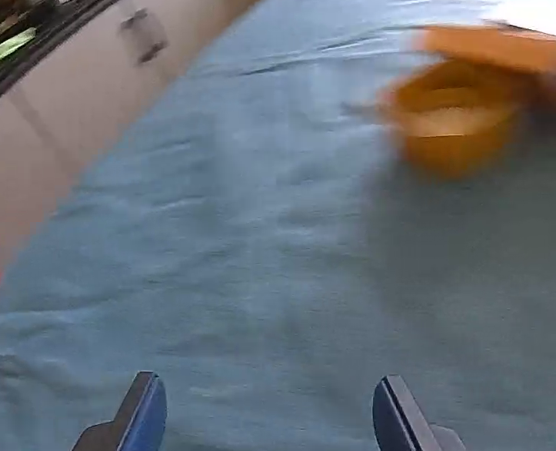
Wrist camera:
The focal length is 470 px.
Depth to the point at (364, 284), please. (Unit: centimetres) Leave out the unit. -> 20.5
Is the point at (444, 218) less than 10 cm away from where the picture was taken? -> Nope
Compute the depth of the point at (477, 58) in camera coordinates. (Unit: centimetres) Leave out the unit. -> 23.2
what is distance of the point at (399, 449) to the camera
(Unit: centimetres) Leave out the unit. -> 8.8
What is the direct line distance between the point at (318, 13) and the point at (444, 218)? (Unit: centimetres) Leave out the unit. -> 33.8
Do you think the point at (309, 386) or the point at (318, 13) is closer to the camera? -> point at (309, 386)
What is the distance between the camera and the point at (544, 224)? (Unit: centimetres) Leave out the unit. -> 19.0
